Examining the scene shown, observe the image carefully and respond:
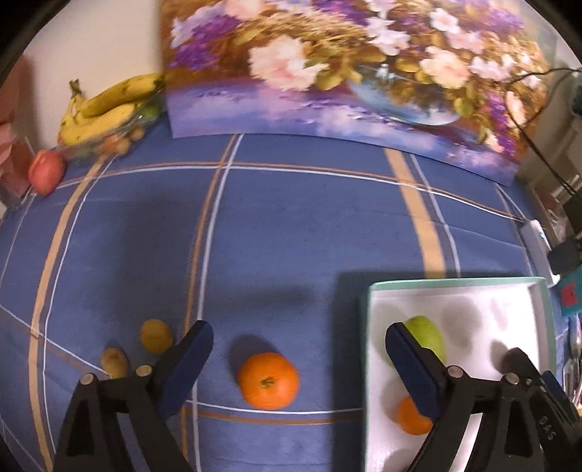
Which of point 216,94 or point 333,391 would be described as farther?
point 216,94

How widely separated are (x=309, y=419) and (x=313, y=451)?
28 millimetres

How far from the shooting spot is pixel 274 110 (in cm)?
25.2

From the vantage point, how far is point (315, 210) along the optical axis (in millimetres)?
211

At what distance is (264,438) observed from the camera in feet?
0.370

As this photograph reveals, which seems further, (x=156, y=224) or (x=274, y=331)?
(x=156, y=224)

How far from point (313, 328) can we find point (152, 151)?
29.0 cm

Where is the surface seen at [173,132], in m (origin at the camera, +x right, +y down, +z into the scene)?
(-0.160, -0.145, 0.264)

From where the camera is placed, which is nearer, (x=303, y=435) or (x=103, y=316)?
(x=303, y=435)

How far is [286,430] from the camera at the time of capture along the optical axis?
0.117 m

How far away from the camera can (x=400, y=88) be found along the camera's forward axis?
21.8 centimetres

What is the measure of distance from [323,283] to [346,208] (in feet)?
0.264

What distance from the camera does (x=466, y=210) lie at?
23.6 cm

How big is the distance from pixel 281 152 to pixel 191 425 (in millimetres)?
279

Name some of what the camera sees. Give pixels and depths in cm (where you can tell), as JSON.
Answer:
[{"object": "red fruit", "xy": [46, 171]}, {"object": "loose orange", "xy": [268, 380], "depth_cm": 11.3}, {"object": "green fruit", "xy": [428, 337], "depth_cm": 12.1}, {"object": "flower painting", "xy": [349, 66], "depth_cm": 20.7}]

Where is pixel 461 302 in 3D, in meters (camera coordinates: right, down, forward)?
(0.164, 0.060, 0.170)

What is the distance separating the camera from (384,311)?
164mm

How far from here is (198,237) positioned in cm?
18.9
